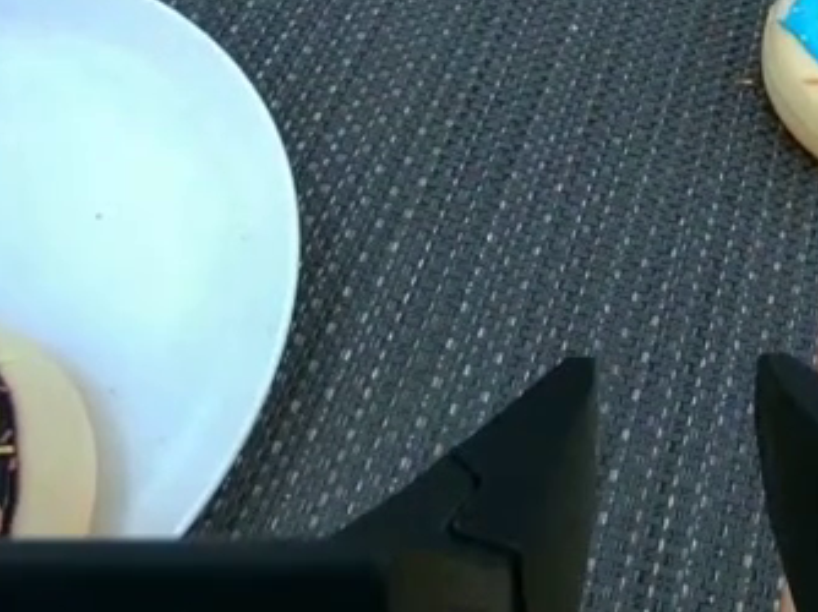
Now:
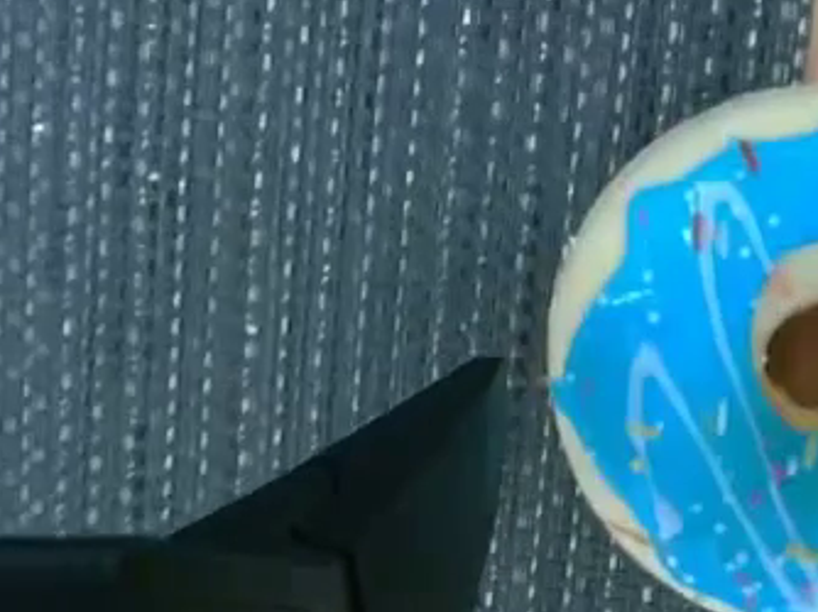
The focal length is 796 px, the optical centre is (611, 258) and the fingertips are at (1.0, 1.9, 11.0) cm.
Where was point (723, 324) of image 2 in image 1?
out of view
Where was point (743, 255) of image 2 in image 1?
out of view
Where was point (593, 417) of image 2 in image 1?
[806, 23]
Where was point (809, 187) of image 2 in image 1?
out of view
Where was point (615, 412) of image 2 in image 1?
out of view
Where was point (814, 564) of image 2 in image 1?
out of view
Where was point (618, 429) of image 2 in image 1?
out of view
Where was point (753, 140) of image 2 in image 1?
out of view
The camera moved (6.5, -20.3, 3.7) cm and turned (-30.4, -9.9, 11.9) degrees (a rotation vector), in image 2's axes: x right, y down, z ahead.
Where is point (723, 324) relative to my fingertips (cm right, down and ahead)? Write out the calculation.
In image 1: out of view, so can't triangulate
Estimated depth ≈ 10.6 cm
Right of the camera = (x - centre x) · depth / focal length = (723 - 611) · 10.6 / 796 = 1.5 cm
Down from the camera = (y - centre y) · depth / focal length = (324 - 258) · 10.6 / 796 = 0.9 cm
Offset = (right, down, depth) - fingertips = (1.5, 0.9, 10.6) - (1.0, 1.9, 11.0) = (0.5, -1.0, -0.4) cm
Between the fingers? maybe
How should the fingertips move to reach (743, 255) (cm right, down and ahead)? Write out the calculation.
In image 1: out of view, so can't triangulate
Estimated depth ≈ 10.5 cm
Right of the camera = (x - centre x) · depth / focal length = (743 - 611) · 10.5 / 796 = 1.7 cm
Down from the camera = (y - centre y) · depth / focal length = (255 - 258) · 10.5 / 796 = 0.0 cm
Offset = (right, down, depth) - fingertips = (1.7, 0.0, 10.5) - (1.0, 1.9, 11.0) = (0.7, -1.9, -0.5) cm
Between the fingers? no
